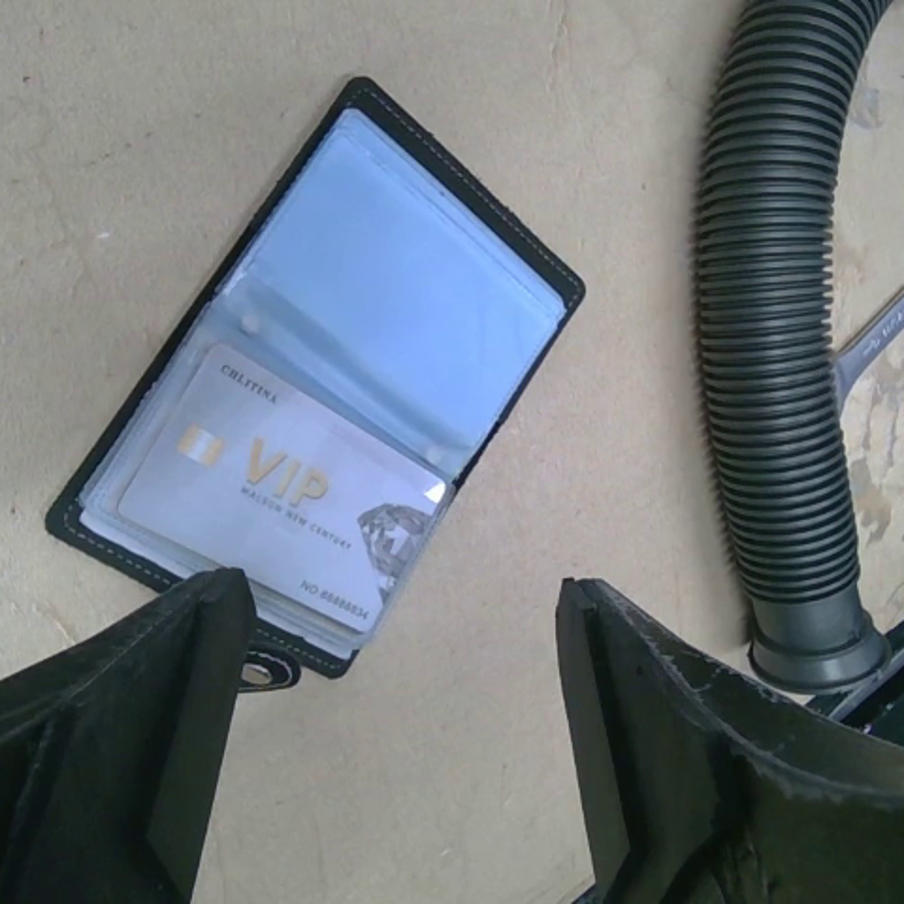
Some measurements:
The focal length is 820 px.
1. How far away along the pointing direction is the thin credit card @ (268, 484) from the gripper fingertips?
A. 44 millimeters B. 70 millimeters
B
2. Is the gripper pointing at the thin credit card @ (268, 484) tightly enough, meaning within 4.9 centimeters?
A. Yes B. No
B
